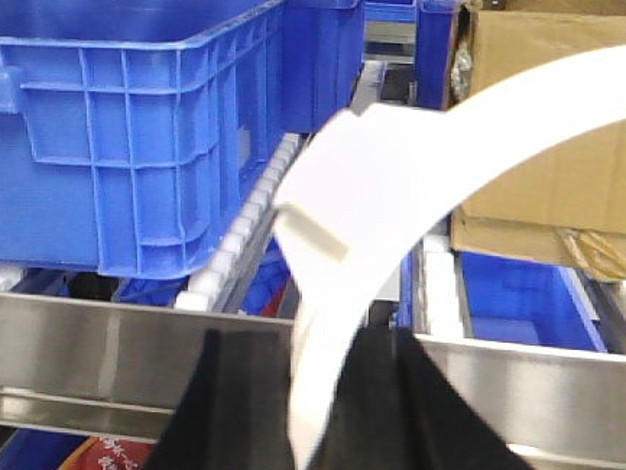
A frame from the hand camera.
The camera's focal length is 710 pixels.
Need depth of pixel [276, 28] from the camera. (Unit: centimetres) The estimated depth of pixel [276, 28] from the camera is 80.9 centimetres.
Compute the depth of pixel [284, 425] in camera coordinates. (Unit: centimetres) Pixel [284, 425] has a depth from the camera of 9.2 centimetres.
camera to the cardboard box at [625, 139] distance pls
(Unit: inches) The range from the camera to the cardboard box at [625, 139] is 20.6 inches.
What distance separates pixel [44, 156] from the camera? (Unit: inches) In camera coordinates, pixel [44, 156] has a depth of 18.5 inches.
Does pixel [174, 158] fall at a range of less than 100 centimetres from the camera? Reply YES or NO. YES
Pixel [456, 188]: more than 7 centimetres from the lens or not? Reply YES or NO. YES
